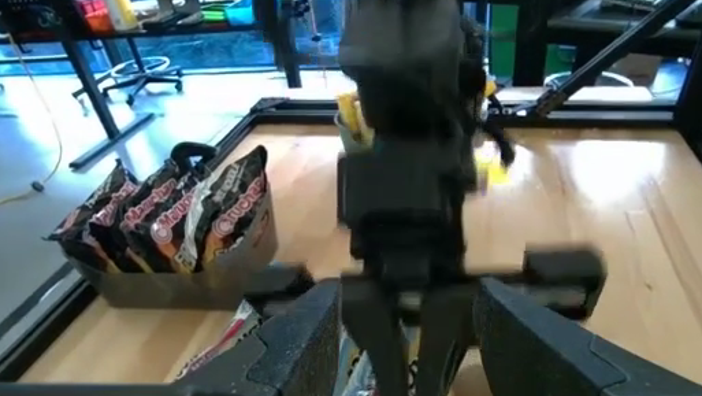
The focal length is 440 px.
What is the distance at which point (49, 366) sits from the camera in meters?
0.438

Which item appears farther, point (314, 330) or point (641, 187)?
point (641, 187)

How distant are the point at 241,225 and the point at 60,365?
22.4cm

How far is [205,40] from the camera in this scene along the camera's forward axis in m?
3.701

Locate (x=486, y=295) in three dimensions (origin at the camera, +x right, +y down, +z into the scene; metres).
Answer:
(0.029, 0.021, 0.094)

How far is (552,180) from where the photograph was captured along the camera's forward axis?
60.5 cm

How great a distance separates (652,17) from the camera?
0.615 m

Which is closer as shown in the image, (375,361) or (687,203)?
(375,361)

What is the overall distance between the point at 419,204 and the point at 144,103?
3736mm

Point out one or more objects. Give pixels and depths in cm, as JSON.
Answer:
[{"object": "grey tray", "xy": [179, 284], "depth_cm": 45.8}]

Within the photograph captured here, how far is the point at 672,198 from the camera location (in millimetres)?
541

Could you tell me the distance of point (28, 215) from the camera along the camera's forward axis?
229.0cm

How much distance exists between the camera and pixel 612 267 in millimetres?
457

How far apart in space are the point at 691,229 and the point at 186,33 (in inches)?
81.23

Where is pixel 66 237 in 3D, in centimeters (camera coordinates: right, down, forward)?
(-28.2, 4.0, 44.5)

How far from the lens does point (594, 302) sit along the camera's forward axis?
0.212m

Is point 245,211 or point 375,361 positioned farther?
point 245,211

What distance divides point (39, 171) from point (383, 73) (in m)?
3.105
